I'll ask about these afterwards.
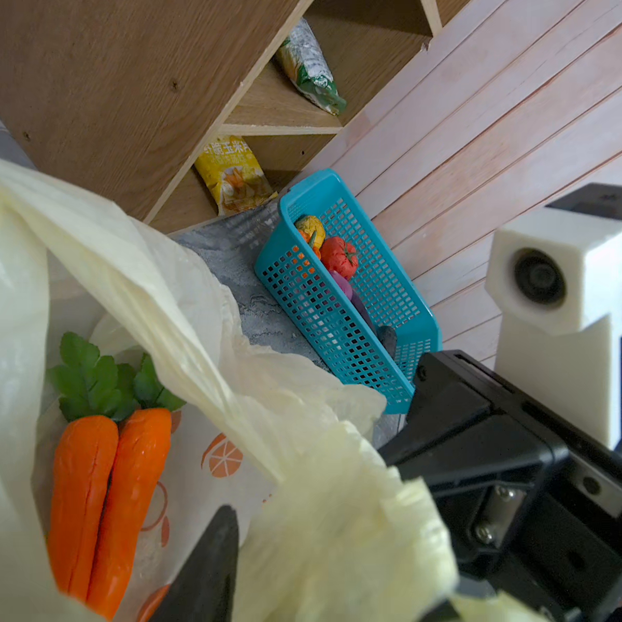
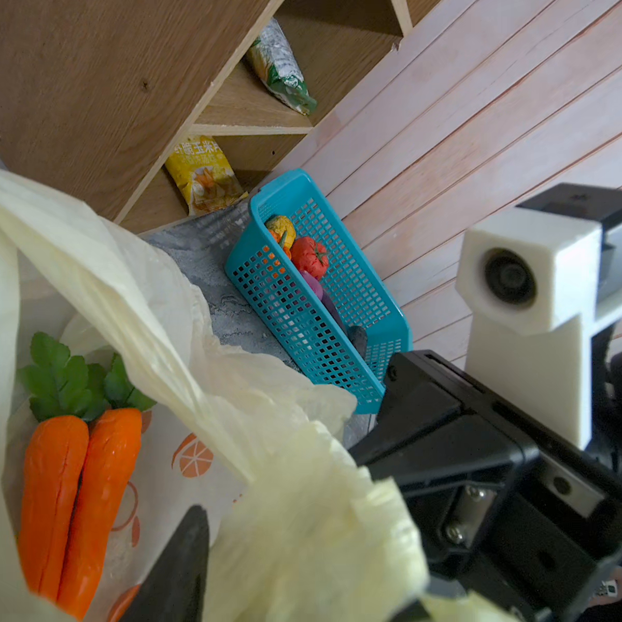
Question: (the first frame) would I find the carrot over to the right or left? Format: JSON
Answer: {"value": "left"}

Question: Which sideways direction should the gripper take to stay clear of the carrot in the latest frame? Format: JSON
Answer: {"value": "right"}

